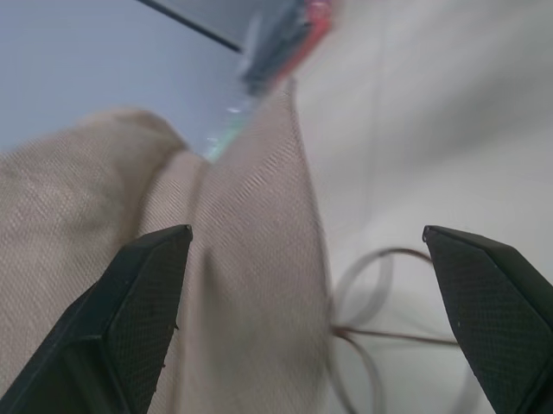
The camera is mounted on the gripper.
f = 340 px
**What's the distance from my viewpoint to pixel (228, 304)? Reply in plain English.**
Around 106 millimeters.

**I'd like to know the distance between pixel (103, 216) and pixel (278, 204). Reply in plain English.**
Straight line: 56 millimeters.

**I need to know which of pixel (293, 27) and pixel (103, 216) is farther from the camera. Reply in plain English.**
My answer is pixel (293, 27).

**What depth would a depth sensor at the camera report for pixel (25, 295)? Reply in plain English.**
The depth is 90 millimeters.

